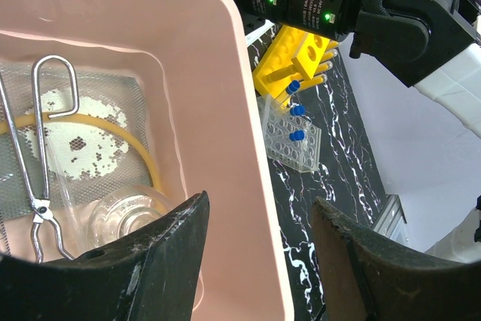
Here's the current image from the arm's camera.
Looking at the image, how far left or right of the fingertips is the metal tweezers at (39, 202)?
Left by 16.7 cm

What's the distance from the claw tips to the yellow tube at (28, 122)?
~19.3 cm

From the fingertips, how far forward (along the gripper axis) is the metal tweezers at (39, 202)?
~3.3 cm

